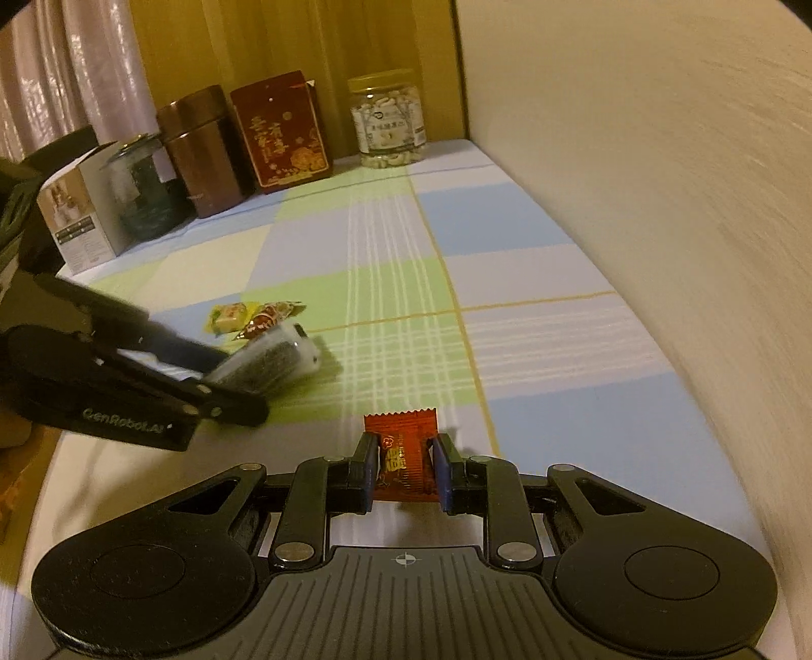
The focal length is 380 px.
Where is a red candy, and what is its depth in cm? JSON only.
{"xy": [404, 459], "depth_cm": 13.8}
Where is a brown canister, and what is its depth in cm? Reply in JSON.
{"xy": [198, 150], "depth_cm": 43.2}
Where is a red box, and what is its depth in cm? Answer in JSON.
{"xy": [282, 132], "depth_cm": 44.3}
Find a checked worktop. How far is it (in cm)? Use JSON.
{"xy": [533, 325], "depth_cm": 23.0}
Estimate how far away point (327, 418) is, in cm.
20.4
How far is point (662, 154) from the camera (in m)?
0.15
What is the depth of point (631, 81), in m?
0.15
